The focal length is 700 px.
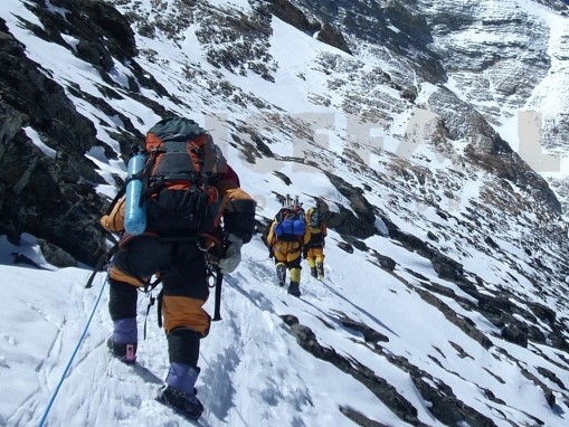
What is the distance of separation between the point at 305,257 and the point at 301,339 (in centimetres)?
553

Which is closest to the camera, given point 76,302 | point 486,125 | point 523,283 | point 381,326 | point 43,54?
point 76,302

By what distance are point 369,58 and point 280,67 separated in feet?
74.2

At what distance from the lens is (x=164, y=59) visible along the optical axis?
43.0m

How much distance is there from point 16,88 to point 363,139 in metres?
40.1

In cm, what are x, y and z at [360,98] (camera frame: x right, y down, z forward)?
(637, -960, 5822)

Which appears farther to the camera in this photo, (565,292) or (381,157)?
(381,157)

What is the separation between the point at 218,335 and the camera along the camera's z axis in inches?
243

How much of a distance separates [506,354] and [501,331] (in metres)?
2.98

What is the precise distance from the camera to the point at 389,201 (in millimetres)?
34168

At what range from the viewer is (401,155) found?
2002 inches

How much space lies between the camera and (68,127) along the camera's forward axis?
11819 millimetres

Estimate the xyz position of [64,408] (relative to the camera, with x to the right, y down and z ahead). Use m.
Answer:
(-1.21, 1.08, 3.99)

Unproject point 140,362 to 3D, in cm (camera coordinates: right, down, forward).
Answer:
(-97, 101, 484)

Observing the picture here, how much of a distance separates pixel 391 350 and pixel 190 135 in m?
6.77

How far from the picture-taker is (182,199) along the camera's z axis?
4218mm

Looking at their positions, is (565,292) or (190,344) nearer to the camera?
(190,344)

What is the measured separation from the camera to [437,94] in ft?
216

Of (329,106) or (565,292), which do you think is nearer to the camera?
(565,292)

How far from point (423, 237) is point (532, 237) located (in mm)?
22925

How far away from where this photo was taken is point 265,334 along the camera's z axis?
6.97 metres

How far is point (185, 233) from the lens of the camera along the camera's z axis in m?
4.30

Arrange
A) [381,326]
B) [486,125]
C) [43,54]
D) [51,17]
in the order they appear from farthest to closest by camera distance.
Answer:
[486,125] > [51,17] > [43,54] > [381,326]
